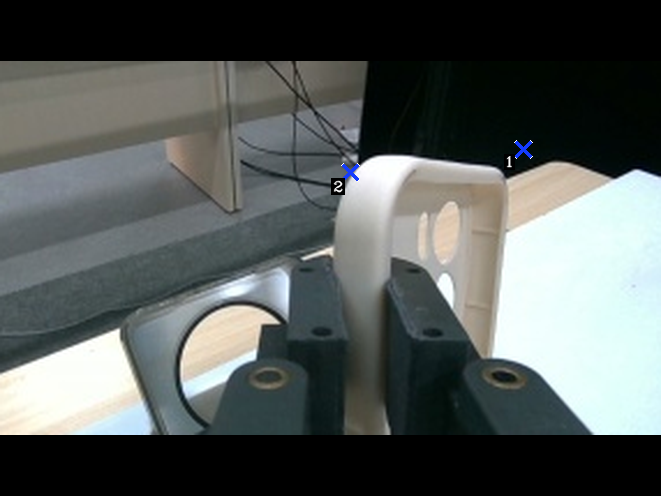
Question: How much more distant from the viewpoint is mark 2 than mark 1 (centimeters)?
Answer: 76.3 cm.

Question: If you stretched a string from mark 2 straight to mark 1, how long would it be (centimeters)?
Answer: 87.8 cm.

